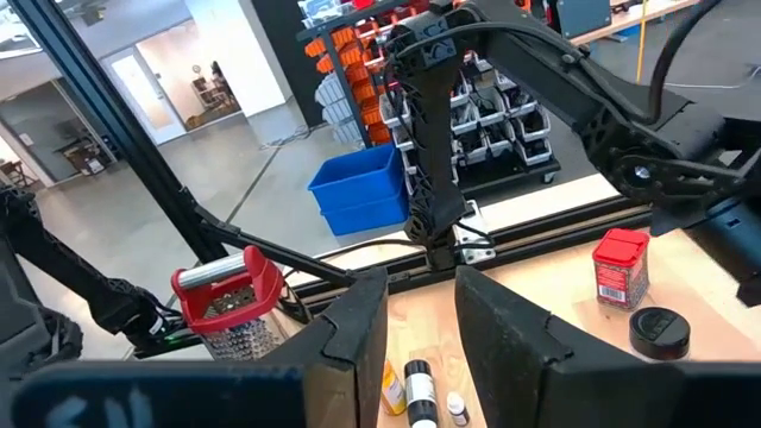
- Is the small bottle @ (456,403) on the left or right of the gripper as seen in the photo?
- To reach the small bottle @ (456,403), the hand has to go right.
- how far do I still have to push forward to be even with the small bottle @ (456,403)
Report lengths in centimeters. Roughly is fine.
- To be level with the small bottle @ (456,403), the gripper must still advance 23 cm.
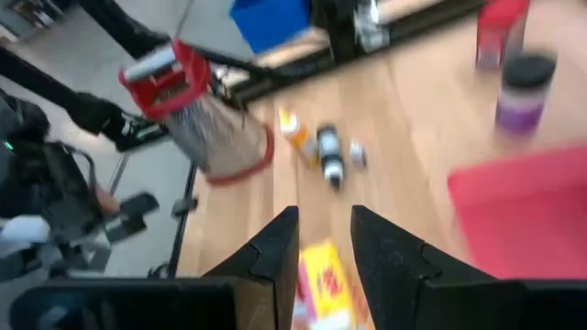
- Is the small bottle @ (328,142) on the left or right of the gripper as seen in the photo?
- To reach the small bottle @ (328,142), the hand has to go right.
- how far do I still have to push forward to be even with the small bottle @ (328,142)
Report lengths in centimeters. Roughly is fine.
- To be level with the small bottle @ (328,142), the gripper must still advance 35 cm.
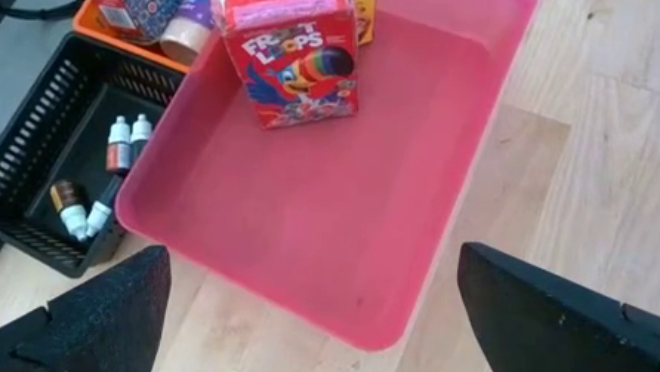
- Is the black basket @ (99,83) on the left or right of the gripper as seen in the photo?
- To reach the black basket @ (99,83), the hand has to go left.
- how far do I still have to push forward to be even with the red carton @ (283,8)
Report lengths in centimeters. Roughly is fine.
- To be level with the red carton @ (283,8), the gripper must still advance 17 cm.
